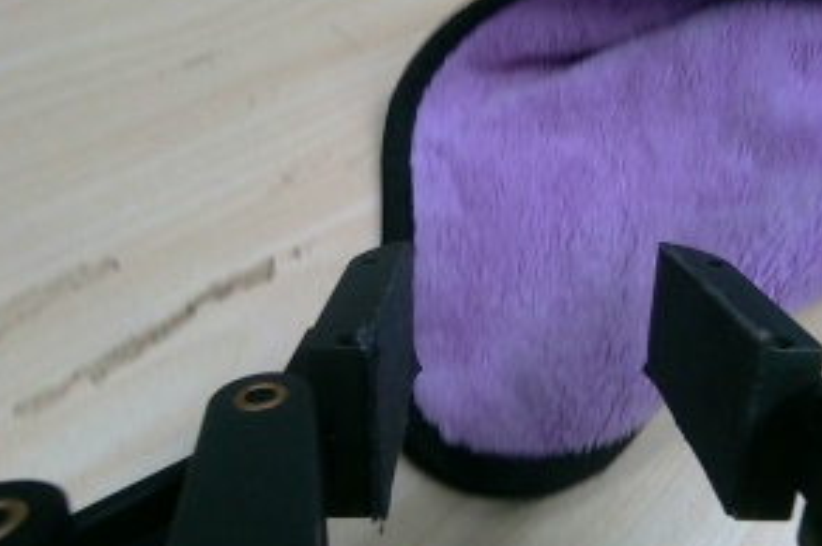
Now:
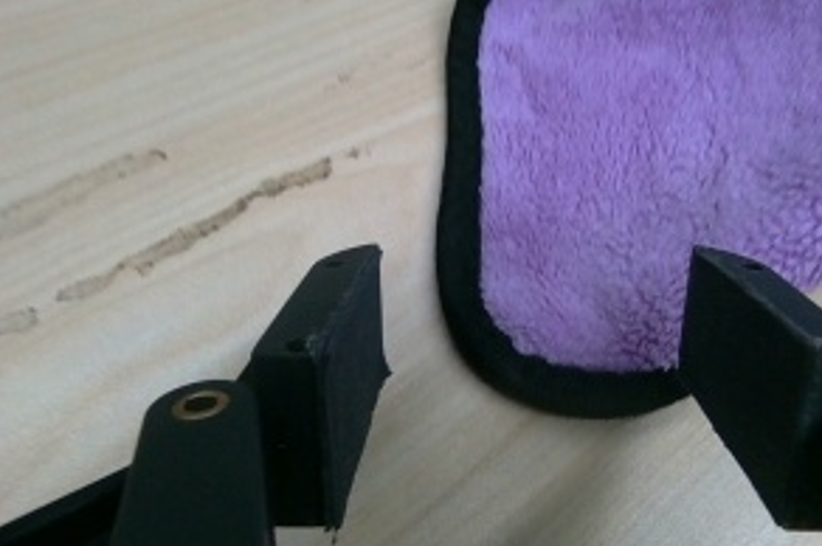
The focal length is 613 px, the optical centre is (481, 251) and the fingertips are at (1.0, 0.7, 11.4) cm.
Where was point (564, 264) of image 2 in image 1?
[488, 353]
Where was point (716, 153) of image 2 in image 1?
[628, 239]
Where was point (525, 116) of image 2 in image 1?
[453, 211]
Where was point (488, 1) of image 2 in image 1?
[420, 98]
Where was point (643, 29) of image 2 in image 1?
[562, 121]
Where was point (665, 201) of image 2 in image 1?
[581, 288]
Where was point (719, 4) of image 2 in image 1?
[630, 96]
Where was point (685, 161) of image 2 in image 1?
[600, 248]
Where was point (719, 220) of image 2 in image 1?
[624, 309]
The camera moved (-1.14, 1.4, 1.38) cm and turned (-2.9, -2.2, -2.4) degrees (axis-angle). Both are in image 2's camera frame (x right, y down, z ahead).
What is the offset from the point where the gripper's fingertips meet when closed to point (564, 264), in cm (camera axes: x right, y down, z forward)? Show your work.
Same point in image 1: (488, 353)
Lens distortion: small
Without the rotation = (488, 353) rotated by (2.9, 2.2, 2.4) degrees = (508, 322)
Disparity in y = 322 − 264 = 58 px
Pixels from centre = 322 − 251 = 71 px
Depth = (focal length × move down − pixels from centre × move ahead) ÷ disparity = (613 × 1.4 − 71 × 1.38) ÷ 58 = (858.2 − 97.98) ÷ 58 = 760.22 ÷ 58 = 13.1 cm
Right of the camera = (x − centre x) × depth ÷ focal length = (564 − 481) × 13.1 ÷ 613 = 1.8 cm
Down from the camera = (y − centre y) × depth ÷ focal length = (264 − 251) × 13.1 ÷ 613 = 0.3 cm
Offset = (right, down, depth) − fingertips = (1.8, 0.3, 13.1) − (1.0, 0.7, 11.4) = (0.8, -0.4, 1.7) cm
Would closing now pinch that exact spot? no
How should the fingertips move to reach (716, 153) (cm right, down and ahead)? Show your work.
Same point in image 1: (628, 239)
Lens distortion: small
Without the rotation = (628, 239) rotated by (2.9, 2.2, 2.4) degrees = (654, 214)
Disparity in x = 654 − 716 = -62 px
Pixels from centre = 654 − 481 = 173 px
Depth = (focal length × move right − pixels from centre × move ahead) ÷ disparity = (613 × (-1.14) − 173 × 1.38) ÷ (-62) = (-698.82 − 238.74) ÷ (-62) = -937.56 ÷ (-62) = 15.1 cm
Right of the camera = (x − centre x) × depth ÷ focal length = (716 − 481) × 15.1 ÷ 613 = 5.8 cm
Down from the camera = (y − centre y) × depth ÷ focal length = (153 − 251) × 15.1 ÷ 613 = -2.4 cm
Offset = (right, down, depth) − fingertips = (5.8, -2.4, 15.1) − (1.0, 0.7, 11.4) = (4.8, -3.1, 3.7) cm
Would closing now pinch that exact spot? no
